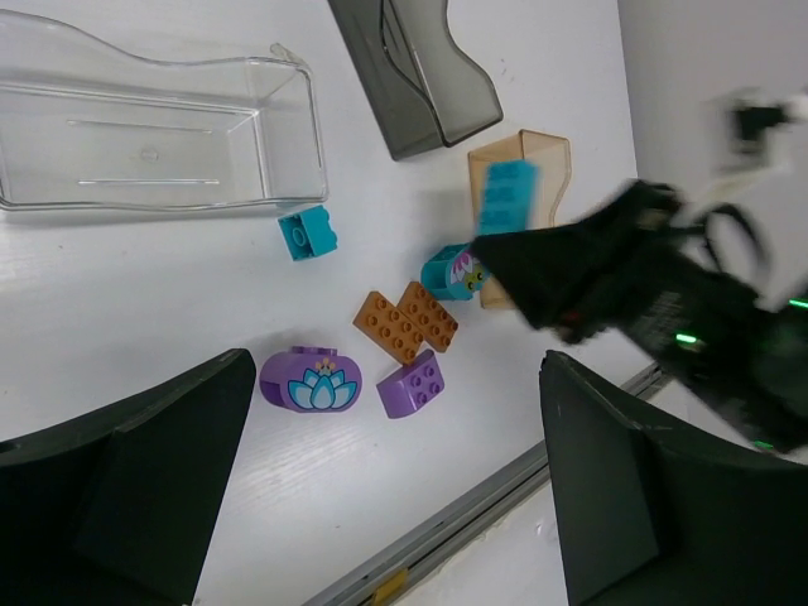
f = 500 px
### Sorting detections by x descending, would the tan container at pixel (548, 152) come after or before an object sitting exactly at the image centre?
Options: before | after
before

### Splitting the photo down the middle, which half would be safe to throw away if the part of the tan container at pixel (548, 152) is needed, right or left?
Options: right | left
left

